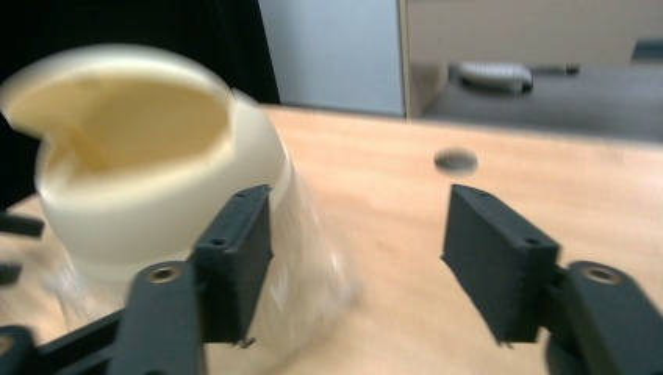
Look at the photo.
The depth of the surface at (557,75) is 184.3 cm.
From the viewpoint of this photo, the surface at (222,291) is 7.2 cm away.
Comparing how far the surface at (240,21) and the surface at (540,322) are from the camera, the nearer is the surface at (540,322).
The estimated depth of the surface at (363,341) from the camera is 24.5 cm.
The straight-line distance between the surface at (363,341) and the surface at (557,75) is 213.2 cm.
